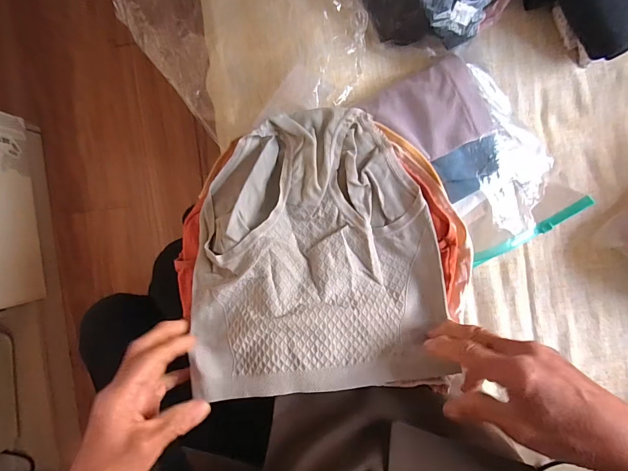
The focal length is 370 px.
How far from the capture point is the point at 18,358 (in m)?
0.89

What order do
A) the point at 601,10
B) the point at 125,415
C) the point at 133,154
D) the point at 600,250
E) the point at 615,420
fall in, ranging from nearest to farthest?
the point at 615,420 < the point at 125,415 < the point at 601,10 < the point at 600,250 < the point at 133,154

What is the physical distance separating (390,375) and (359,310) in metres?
0.07

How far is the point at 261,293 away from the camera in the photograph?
0.37 meters

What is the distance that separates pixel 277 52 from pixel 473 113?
0.23 meters

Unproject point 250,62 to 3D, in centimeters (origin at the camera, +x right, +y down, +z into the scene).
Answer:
(-7.8, -21.2, 45.1)

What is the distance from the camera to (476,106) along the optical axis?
379 mm

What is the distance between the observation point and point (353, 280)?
387mm

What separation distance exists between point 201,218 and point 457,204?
28.4 cm

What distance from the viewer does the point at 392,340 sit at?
380 mm

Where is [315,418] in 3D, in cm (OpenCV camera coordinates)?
(0.1, 17.7, 35.4)

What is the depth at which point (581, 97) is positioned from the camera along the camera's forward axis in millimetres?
428

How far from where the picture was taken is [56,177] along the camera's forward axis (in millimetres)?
955

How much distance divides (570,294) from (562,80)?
0.821ft

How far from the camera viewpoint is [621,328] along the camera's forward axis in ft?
1.40

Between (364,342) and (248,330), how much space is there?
4.61 inches

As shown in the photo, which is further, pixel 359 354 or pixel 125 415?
pixel 359 354

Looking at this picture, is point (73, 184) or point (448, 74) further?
point (73, 184)

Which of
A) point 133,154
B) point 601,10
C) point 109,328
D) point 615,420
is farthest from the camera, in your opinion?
point 133,154

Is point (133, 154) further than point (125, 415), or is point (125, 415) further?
point (133, 154)

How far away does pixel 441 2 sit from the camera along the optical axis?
14.86 inches

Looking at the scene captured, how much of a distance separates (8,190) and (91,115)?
0.875 feet

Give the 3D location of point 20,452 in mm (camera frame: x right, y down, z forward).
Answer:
(-711, 525, 886)
